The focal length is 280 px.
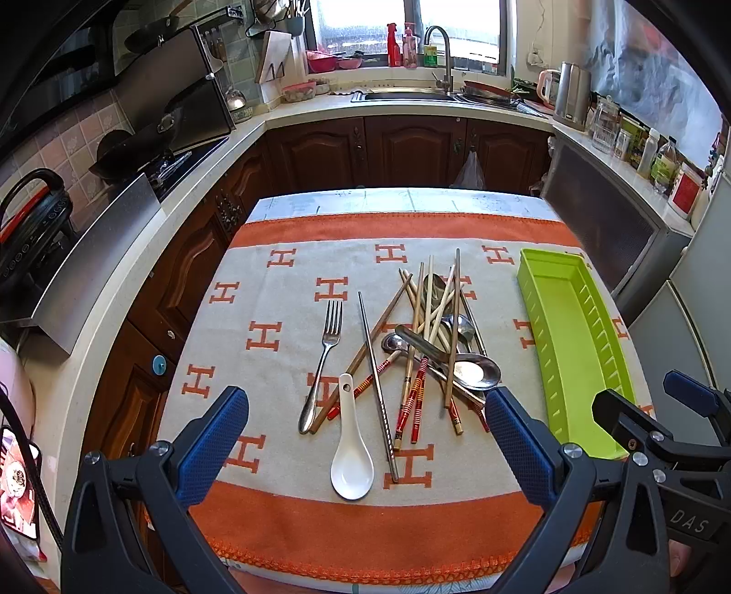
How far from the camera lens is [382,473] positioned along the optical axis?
0.787 ft

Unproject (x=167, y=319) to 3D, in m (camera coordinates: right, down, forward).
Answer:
(-0.375, 0.018, 0.442)

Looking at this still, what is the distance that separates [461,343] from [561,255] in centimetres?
22.3

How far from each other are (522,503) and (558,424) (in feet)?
0.294

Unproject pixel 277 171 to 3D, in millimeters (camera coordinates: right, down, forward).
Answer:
(-335, -539, 957)

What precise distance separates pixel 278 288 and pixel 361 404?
0.214 m

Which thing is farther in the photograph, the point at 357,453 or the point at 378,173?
the point at 378,173

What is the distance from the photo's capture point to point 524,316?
13.23 inches

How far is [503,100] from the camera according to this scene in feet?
2.695

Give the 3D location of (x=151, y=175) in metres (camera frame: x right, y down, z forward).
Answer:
(-0.591, -0.377, 0.550)

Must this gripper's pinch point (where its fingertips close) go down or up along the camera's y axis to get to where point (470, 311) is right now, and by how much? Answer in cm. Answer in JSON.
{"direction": "up", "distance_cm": 3.3}

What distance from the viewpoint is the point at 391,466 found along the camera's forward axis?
0.794ft

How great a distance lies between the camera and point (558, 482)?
53mm

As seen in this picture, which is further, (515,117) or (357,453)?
(515,117)

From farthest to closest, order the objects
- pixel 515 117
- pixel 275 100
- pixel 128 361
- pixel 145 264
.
pixel 275 100 → pixel 515 117 → pixel 145 264 → pixel 128 361

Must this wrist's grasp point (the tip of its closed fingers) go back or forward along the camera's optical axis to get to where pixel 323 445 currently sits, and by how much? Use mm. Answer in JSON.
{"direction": "forward", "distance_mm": 131}

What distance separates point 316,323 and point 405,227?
0.775 feet

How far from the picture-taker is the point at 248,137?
684 mm

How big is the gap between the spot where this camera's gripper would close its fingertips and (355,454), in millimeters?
163

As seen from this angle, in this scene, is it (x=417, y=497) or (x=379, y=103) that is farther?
(x=379, y=103)

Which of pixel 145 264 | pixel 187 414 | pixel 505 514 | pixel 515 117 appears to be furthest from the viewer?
pixel 515 117

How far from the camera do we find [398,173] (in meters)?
0.972

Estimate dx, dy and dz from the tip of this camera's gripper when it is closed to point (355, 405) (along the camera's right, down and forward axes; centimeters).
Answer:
(-0.9, 6.7, 15.6)

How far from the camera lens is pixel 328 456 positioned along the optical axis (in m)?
0.254

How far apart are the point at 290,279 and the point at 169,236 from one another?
10.42 inches

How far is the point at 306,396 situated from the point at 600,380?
37.5 centimetres

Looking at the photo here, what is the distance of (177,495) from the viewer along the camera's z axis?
0.052 metres
